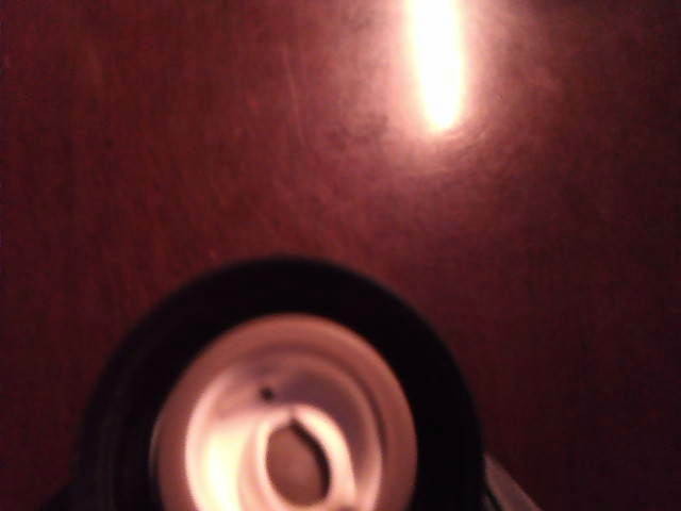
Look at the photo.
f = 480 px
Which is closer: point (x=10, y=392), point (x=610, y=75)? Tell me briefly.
Closer: point (x=10, y=392)
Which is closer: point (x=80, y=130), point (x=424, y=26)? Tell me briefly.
Closer: point (x=80, y=130)
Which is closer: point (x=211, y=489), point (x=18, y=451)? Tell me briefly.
Closer: point (x=211, y=489)
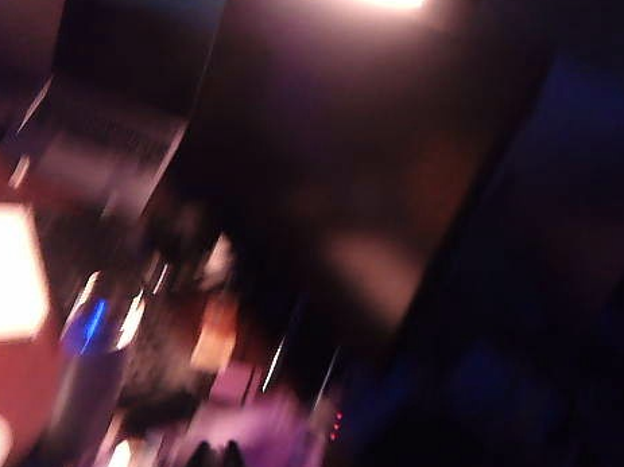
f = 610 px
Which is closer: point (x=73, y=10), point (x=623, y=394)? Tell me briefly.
Closer: point (x=623, y=394)
